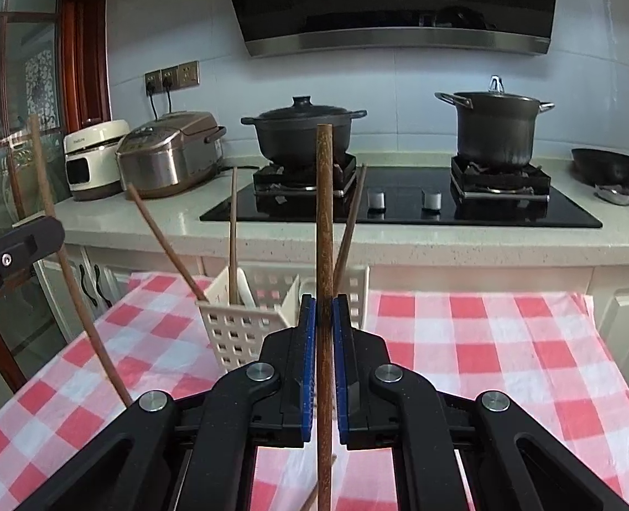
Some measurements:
Guess how far the point at (576, 123) is from the lens.
A: 28.8 cm
B: 40.5 cm
C: 57.1 cm
D: 80.5 cm
-> D
What's the camera's distance to the point at (482, 198)?
A: 64.6 cm
B: 98.7 cm
-> A
Estimate how far the point at (109, 53) lies from the point at (354, 72) in the physical scene.
A: 105.6 cm
B: 57.7 cm
C: 193.4 cm
-> A
Is the point at (477, 115) less than 50 cm from the camera?
A: No
B: Yes
-> A
How much distance separates the camera from the point at (406, 235)?
A: 52.4 cm
B: 34.8 cm
-> A
Distance from the point at (60, 326) to the point at (406, 235)?
A: 27.8 cm
B: 57.5 cm
C: 119.1 cm
-> C
More than 200 cm between the camera and the point at (109, 53)?
A: Yes
B: No
-> B
what depth is the point at (60, 326) at
A: 53.9 cm
B: 96.9 cm
-> B
